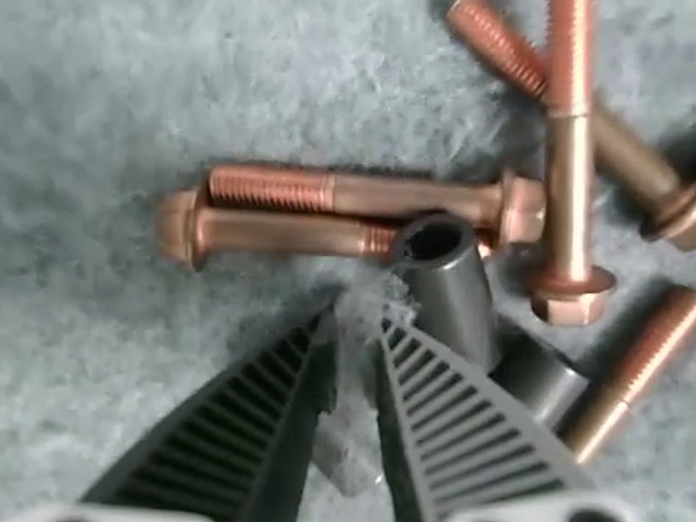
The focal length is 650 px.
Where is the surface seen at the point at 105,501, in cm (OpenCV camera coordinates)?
(-3.1, 3.0, 8.5)

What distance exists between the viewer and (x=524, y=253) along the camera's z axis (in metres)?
0.150

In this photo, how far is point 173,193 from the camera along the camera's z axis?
0.151 m

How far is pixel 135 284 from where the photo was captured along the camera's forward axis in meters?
0.155

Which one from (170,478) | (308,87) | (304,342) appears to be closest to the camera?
(170,478)

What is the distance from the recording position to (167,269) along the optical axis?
15.4cm

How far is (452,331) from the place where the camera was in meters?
0.138

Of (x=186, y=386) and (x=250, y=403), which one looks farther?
(x=186, y=386)

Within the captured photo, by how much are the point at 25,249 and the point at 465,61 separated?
112 millimetres

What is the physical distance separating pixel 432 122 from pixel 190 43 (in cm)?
5.8

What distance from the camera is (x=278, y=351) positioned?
0.122m

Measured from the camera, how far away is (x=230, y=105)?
0.487 ft

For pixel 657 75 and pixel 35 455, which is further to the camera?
pixel 35 455

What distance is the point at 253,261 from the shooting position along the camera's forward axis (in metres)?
0.153

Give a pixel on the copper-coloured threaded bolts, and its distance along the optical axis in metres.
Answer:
(328, 191), 0.143 metres

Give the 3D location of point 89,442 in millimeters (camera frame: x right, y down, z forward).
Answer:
(-63, 44, 162)

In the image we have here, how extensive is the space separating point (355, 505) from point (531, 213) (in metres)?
0.081

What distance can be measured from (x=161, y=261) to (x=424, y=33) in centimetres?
8.0
